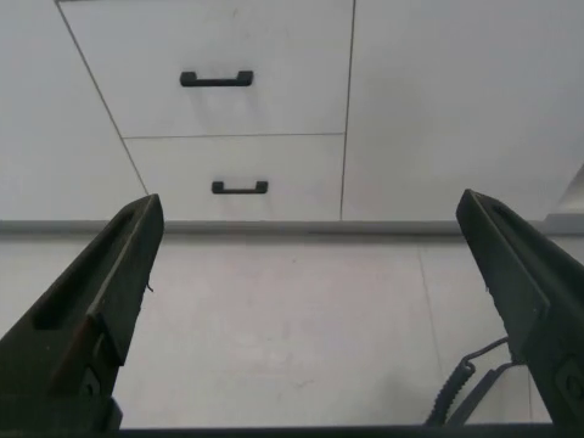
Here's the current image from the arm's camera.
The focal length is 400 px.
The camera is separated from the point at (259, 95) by 58 cm.
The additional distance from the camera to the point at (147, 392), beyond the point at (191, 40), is 18 cm.
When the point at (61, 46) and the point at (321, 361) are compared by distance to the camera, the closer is the point at (61, 46).
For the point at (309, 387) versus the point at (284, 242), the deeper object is the point at (284, 242).
